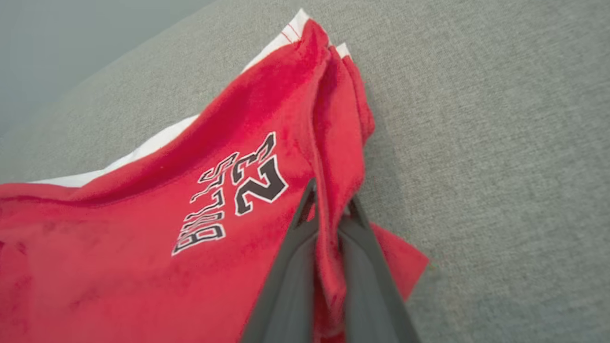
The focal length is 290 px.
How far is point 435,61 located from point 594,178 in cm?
8.5

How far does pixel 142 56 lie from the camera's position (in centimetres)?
29.7

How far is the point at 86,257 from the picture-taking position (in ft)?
0.50

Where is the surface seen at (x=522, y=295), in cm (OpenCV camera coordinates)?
(7.7, 4.4, 9.7)

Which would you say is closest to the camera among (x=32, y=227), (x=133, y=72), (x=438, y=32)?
(x=438, y=32)

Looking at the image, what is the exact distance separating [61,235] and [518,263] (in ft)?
0.74

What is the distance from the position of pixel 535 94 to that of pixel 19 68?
3.345ft

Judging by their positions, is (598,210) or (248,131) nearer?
(598,210)

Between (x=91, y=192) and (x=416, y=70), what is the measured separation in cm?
19.3

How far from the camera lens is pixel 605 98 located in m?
0.11

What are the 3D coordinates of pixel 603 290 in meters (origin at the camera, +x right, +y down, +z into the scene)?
(0.101, 0.040, 0.089)

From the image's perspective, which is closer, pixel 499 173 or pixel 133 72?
pixel 499 173

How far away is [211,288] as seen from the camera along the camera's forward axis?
119 millimetres

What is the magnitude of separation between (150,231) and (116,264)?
0.02 meters

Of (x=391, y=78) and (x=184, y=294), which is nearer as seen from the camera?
(x=184, y=294)

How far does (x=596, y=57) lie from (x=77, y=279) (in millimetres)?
266

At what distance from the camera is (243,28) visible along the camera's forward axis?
0.23m

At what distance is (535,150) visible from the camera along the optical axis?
0.11 m

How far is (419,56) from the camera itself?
14.8cm

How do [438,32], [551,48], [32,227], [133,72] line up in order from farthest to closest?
[133,72] > [32,227] > [438,32] > [551,48]

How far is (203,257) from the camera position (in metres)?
0.12

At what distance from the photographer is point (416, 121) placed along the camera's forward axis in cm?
13.5

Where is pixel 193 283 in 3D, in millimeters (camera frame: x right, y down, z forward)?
(-47, 47, 123)
